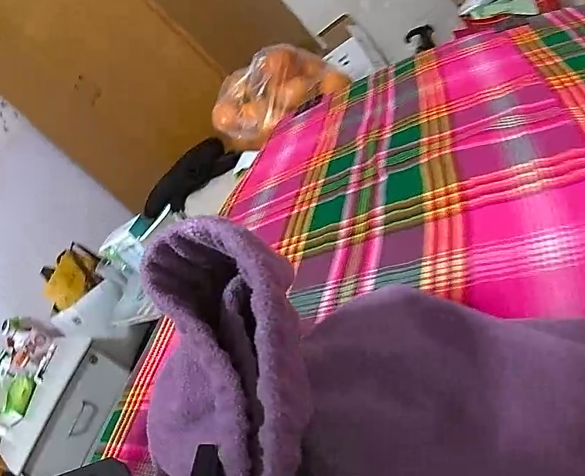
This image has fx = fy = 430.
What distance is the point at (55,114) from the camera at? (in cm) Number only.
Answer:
133.6
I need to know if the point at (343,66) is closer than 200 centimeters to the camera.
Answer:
yes
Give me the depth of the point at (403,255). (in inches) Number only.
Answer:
11.0
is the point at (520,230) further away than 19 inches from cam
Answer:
no
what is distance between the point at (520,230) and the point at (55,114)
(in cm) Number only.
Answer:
154.5
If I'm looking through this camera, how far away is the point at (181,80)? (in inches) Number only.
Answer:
43.4
